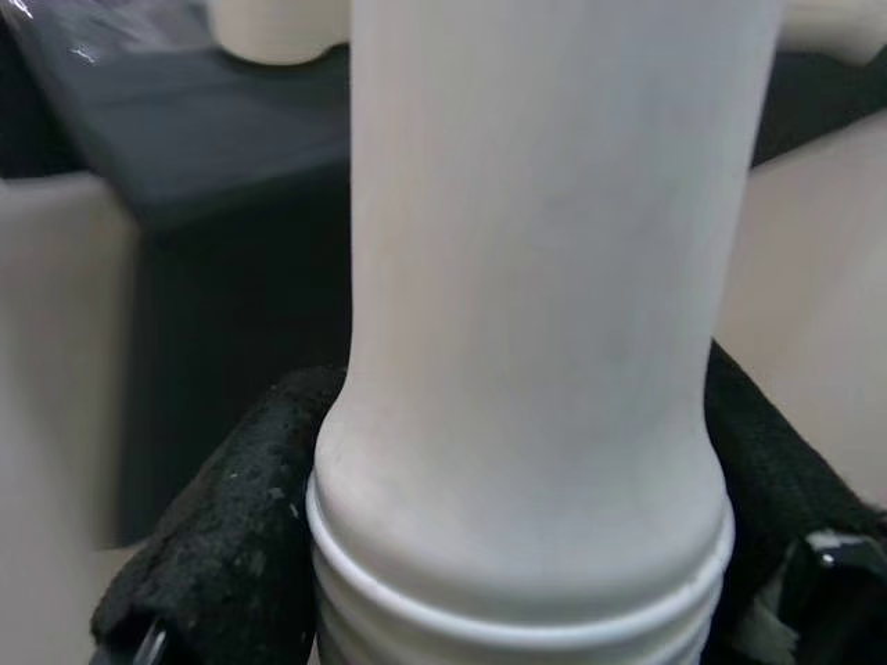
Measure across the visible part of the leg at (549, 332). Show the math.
Real size: about 3.7 cm
Edge pixels: (353, 314), (708, 347)
Apparent size = sqrt((708 - 353)^2 + (347 - 314)^2) = 357 px
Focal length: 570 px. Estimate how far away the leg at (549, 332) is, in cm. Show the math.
Depth = focal length * real size / apparent size = 570 * 3.7 / 357 = 5.9 cm
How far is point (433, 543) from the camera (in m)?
0.055
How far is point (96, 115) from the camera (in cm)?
21.1
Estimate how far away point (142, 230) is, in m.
0.189
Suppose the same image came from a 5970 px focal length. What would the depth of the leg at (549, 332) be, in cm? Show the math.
Depth = focal length * real size / apparent size = 5970 * 3.7 / 357 = 61.9 cm
